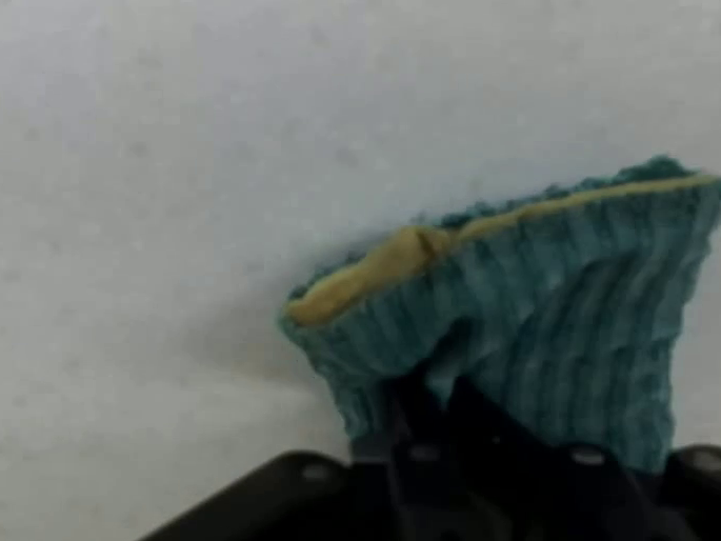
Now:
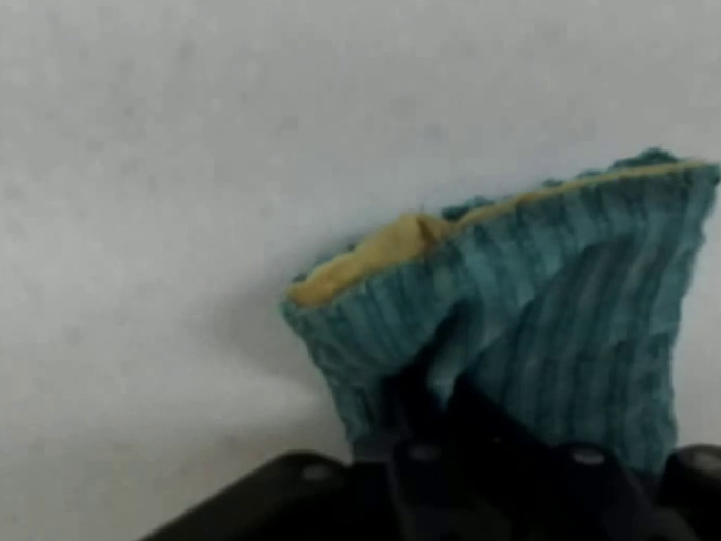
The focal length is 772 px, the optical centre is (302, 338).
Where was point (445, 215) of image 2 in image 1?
moved
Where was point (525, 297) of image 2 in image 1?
moved
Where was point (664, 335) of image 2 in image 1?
moved
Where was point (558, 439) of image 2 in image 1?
on the gripper
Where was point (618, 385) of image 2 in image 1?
moved
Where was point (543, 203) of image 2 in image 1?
moved
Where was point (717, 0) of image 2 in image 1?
out of view
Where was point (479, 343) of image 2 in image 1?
moved
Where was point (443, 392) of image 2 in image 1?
on the gripper
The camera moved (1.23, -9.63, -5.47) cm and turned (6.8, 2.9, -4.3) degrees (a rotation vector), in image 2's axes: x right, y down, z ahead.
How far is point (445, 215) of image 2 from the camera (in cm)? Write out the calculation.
Same point in image 1: it moved, so can't triangulate
Depth by eye ≈ 15.1 cm
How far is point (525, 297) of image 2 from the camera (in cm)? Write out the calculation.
Same point in image 1: it moved, so can't triangulate
Depth by eye ≈ 13.9 cm
